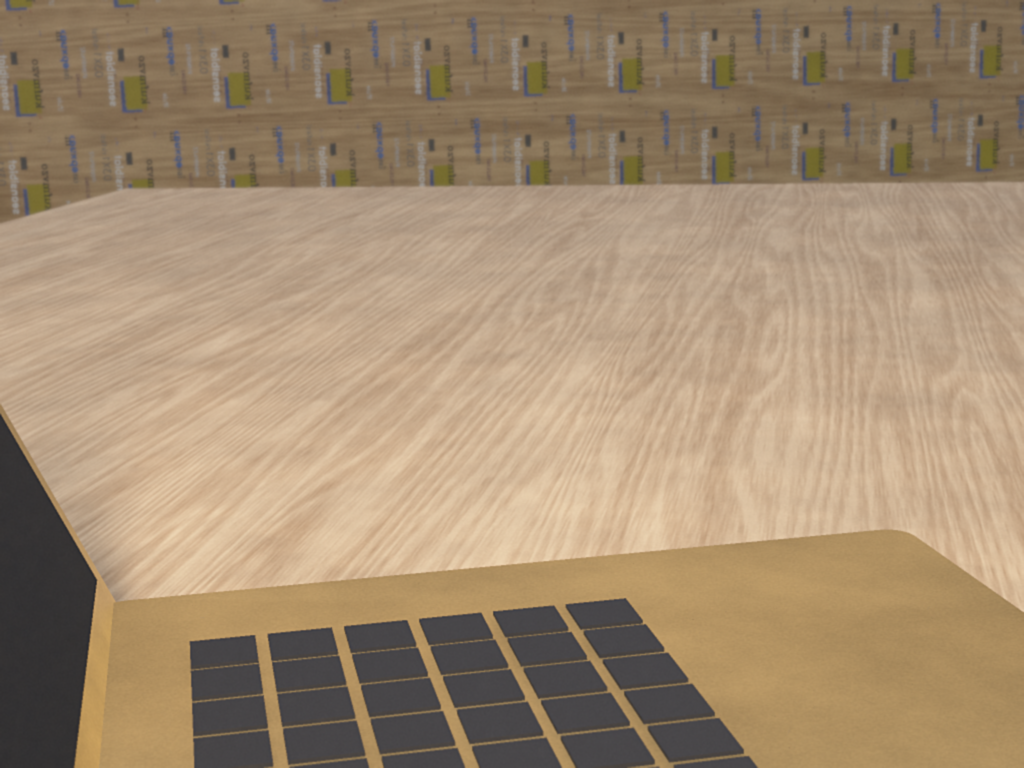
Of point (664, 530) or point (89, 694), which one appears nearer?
point (89, 694)

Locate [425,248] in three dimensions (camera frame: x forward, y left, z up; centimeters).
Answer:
(114.1, 5.9, 9.3)

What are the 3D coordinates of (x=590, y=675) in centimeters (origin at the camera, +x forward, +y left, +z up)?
(38.1, -1.8, -6.7)

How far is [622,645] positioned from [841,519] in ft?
0.509

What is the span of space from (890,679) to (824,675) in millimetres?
15

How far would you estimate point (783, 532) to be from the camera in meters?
0.519

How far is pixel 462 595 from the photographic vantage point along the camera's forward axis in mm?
438

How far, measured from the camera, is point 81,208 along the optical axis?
56.39 inches

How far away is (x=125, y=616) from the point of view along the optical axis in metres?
0.430

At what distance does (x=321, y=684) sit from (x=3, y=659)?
0.284 ft

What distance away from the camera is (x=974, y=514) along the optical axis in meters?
0.532

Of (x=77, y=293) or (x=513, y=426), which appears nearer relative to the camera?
(x=513, y=426)

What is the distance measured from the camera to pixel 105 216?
137.1 centimetres

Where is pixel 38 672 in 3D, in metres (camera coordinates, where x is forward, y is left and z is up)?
(0.333, 0.095, -0.058)

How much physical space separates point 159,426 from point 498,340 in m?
0.207

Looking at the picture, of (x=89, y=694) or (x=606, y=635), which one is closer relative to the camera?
(x=89, y=694)

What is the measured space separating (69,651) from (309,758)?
0.206ft

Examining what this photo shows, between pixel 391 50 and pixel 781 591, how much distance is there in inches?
110.44

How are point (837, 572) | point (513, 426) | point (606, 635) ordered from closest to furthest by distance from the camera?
point (606, 635) < point (837, 572) < point (513, 426)

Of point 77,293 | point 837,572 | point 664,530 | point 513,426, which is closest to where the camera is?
point 837,572

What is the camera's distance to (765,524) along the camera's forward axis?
20.77 inches

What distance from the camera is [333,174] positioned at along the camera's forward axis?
316.7 cm

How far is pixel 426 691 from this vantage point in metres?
0.375
